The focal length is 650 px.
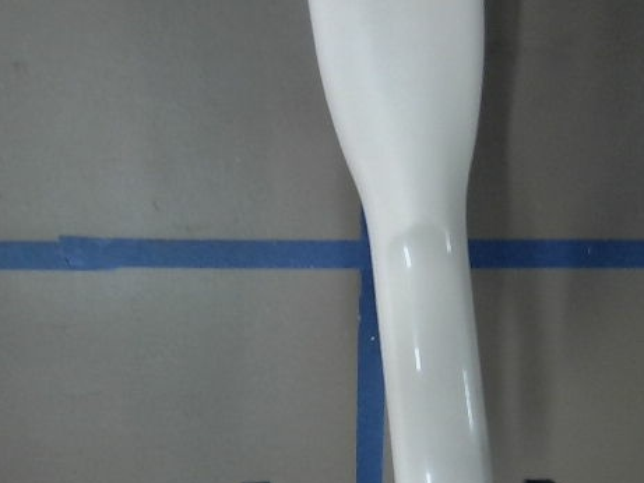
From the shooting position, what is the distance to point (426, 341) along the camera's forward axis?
153 millimetres

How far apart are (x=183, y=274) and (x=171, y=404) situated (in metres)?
0.05

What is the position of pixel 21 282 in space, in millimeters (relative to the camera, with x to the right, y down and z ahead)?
(-99, 14, 217)

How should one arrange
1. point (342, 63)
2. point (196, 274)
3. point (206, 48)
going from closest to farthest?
point (342, 63) → point (206, 48) → point (196, 274)

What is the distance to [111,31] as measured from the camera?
19.4 centimetres

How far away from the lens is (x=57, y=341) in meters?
0.22

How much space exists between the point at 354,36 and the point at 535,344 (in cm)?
13.2

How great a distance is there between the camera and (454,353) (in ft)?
0.51

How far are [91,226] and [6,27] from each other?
62mm

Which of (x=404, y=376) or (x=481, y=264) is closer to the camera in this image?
(x=404, y=376)

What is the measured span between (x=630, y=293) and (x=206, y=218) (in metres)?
0.14

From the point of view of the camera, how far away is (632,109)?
0.20 meters

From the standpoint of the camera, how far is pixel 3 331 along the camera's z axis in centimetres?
22.2

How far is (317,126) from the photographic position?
0.658ft

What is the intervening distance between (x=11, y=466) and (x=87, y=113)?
13.4cm

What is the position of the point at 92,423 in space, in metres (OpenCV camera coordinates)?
(-0.082, 0.065, 0.232)

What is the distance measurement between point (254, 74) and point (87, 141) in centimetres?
5.6

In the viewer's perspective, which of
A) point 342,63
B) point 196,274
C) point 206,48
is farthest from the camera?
point 196,274

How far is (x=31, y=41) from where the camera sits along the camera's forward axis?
19.5cm

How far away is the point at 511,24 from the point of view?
0.19 metres

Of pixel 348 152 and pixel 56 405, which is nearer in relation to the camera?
pixel 348 152

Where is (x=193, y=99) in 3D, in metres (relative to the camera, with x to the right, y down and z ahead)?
(-0.039, -0.043, 0.199)

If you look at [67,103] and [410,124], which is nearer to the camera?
[410,124]
